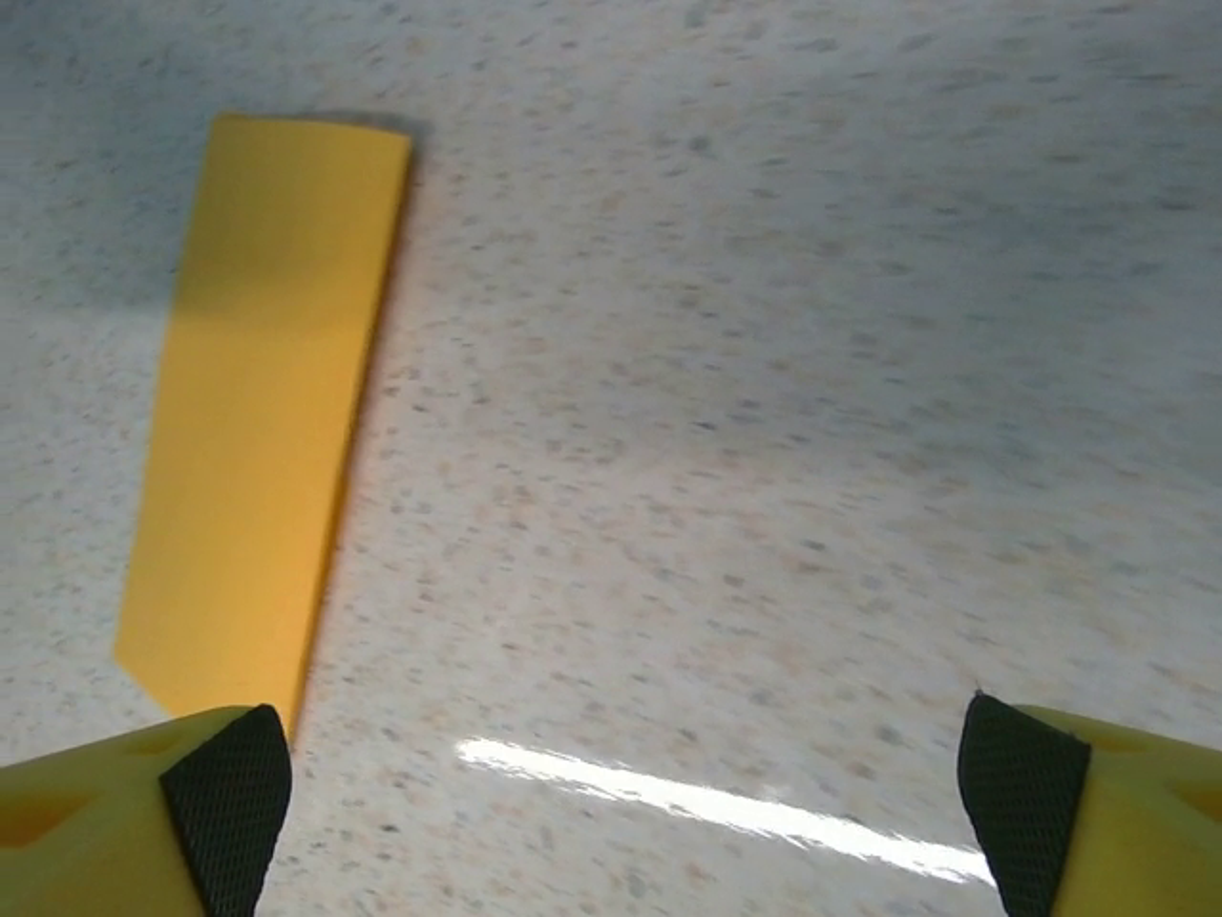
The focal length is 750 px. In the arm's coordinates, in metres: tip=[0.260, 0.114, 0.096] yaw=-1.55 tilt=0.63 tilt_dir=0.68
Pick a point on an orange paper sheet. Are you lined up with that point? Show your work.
Orange paper sheet: pixel (281, 276)
Spot straight below the gripper: (779, 620)
Offset right in the picture ≈ -0.157 m
Offset up in the picture ≈ 0.099 m
Picture right, in the arm's axes = (cos(yaw), sin(yaw)) = (cos(-1.55), sin(-1.55)) = (0.021, -1.000)
Picture up, in the arm's axes = (-sin(yaw), cos(yaw)) = (1.000, 0.021)
Move = offset right × picture right + offset up × picture up = -0.157 × (0.021, -1.000) + 0.099 × (1.000, 0.021) = (0.096, 0.159) m
New position = tip + move = (0.260, 0.114) + (0.096, 0.159) = (0.356, 0.273) m
Length of the move = √(0.096² + 0.159²) = 0.186 m
Lined up (within 0.02 m)? 0.186 ≥ 0.02, so no
